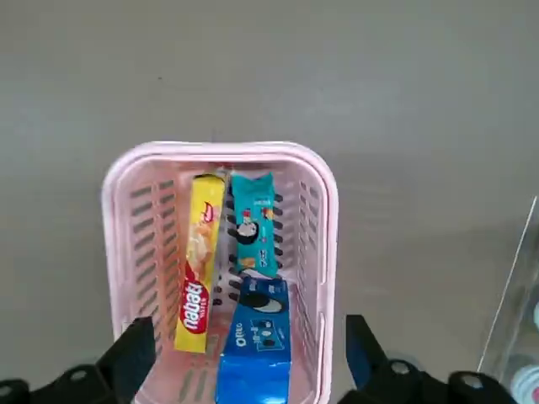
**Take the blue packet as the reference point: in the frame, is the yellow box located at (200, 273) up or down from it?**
up

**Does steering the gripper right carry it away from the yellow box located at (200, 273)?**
yes

